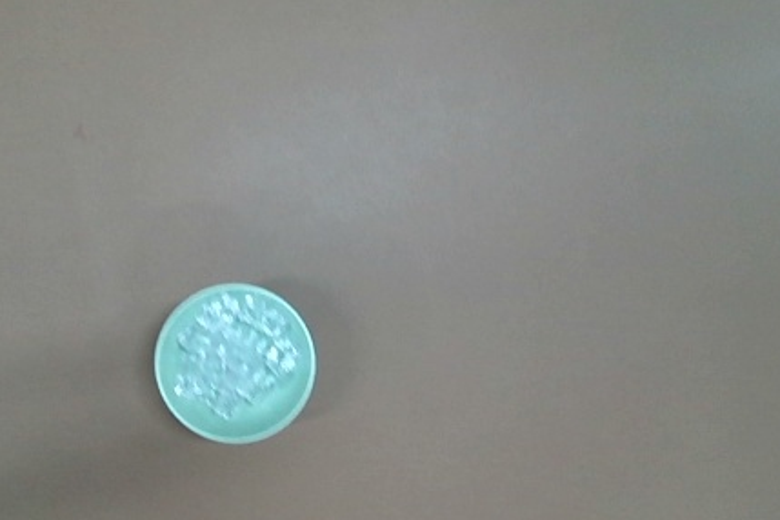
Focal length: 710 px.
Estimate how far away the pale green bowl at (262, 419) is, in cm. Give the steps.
Actual size: about 13.6 cm
Opposite edges: (155, 363), (315, 363)
Size in pixels = 315 - 155 = 160 px
Distance = focal length * actual size / size in pixels = 710 * 13.6 / 160 = 60.4 cm
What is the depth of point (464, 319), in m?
0.658
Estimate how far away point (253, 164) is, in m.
0.630
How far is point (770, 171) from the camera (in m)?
0.670
